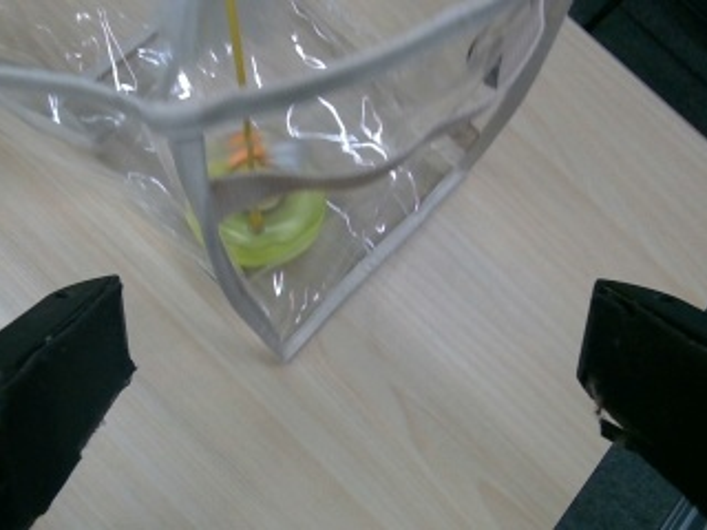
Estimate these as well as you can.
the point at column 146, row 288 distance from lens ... 0.309 meters.
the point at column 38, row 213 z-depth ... 0.303 meters.
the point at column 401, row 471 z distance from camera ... 0.322 meters.
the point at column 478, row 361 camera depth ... 0.350 meters.
